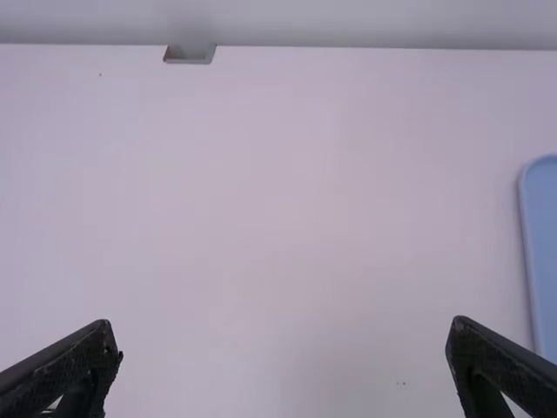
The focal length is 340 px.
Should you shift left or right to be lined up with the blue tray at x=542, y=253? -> Easy: right.
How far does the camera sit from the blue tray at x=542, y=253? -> 28 centimeters from the camera.
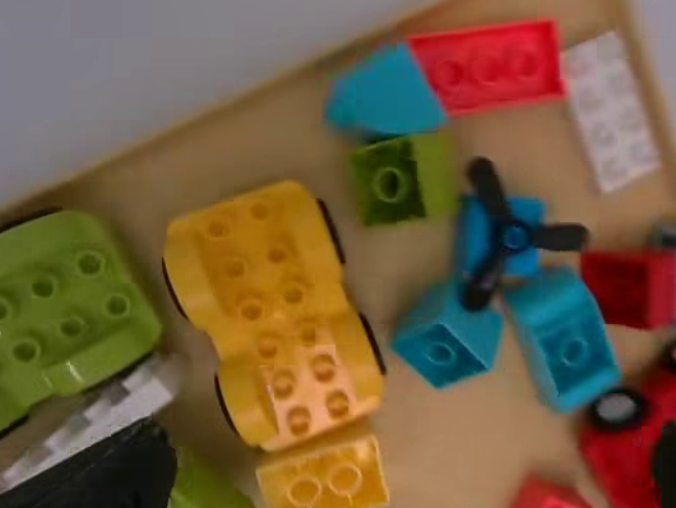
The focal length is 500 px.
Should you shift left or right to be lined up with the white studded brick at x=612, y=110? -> Easy: right.
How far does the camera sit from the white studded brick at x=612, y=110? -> 22 centimeters from the camera.
